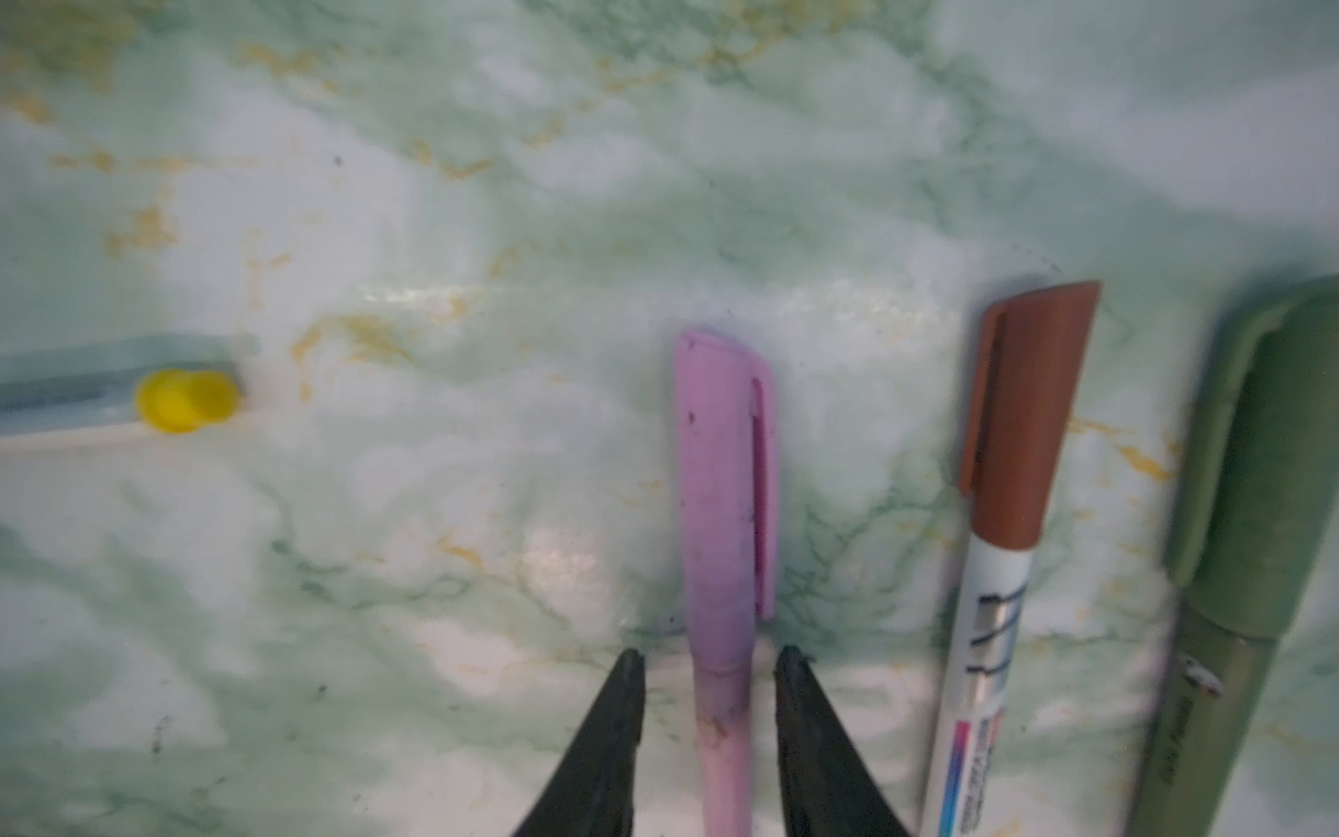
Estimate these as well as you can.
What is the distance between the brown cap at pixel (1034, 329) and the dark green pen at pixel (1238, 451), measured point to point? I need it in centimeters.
4.5 centimeters
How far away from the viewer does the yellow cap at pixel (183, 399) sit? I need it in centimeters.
7.5 centimeters
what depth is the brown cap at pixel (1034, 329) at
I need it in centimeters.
7.3 centimeters
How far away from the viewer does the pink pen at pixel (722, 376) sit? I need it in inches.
2.9 inches
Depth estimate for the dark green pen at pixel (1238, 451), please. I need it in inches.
3.1 inches
